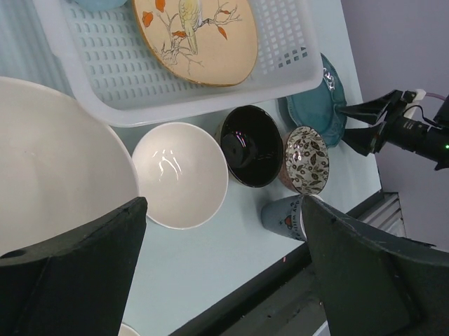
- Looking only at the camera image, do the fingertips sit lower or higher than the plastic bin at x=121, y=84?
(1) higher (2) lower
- 2
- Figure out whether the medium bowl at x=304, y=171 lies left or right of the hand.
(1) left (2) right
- 2
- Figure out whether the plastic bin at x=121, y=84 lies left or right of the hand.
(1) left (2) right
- 1
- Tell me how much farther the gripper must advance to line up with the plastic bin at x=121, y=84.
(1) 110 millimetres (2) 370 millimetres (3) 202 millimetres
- 3
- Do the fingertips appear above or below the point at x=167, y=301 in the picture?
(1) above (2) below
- 1
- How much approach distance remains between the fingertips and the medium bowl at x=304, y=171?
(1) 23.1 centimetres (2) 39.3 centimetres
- 1
